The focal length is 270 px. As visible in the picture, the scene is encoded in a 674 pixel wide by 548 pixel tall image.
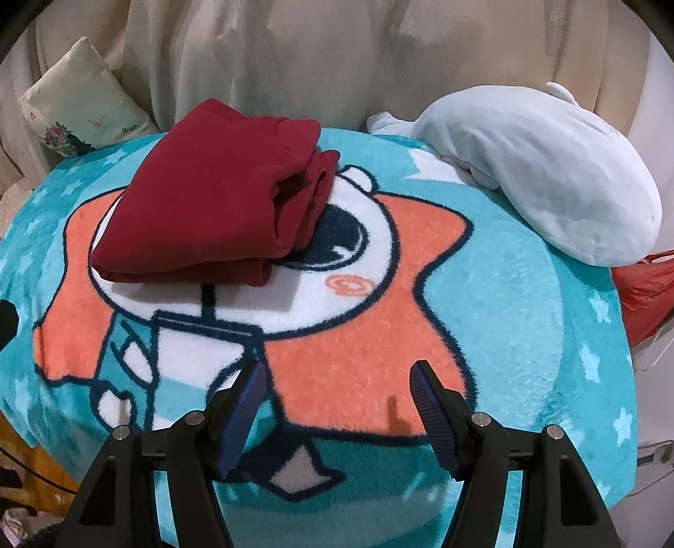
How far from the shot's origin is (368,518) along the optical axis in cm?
11.9

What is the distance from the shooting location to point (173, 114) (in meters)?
0.406

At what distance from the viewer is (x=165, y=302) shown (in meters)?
0.197

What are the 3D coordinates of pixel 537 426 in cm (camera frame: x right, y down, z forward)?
(16.2, 11.9, 14.9)

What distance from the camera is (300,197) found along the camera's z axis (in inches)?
7.89

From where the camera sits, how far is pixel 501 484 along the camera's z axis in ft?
0.143

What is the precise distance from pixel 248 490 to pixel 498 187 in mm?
402

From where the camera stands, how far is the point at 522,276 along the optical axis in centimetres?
23.1

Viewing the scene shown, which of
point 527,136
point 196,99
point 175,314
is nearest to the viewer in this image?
point 175,314

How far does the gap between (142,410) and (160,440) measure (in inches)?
4.95

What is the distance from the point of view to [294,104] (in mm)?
390

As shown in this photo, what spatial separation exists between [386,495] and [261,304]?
16.5 centimetres

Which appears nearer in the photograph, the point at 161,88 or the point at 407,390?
the point at 407,390

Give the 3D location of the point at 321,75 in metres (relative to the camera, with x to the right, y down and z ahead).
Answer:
(-0.023, -0.308, 0.341)

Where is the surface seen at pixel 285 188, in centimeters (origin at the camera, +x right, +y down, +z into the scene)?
(-3.9, -6.5, 19.9)

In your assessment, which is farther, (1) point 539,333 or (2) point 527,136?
(2) point 527,136

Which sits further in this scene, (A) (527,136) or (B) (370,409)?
(A) (527,136)

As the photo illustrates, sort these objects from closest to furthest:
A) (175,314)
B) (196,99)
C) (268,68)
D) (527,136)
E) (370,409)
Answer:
1. (370,409)
2. (175,314)
3. (527,136)
4. (268,68)
5. (196,99)

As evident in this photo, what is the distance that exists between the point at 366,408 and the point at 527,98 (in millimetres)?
388

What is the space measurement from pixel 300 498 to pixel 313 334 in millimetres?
117

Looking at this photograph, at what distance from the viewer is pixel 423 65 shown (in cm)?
31.0

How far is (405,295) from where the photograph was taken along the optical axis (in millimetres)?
218

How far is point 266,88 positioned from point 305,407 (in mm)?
454
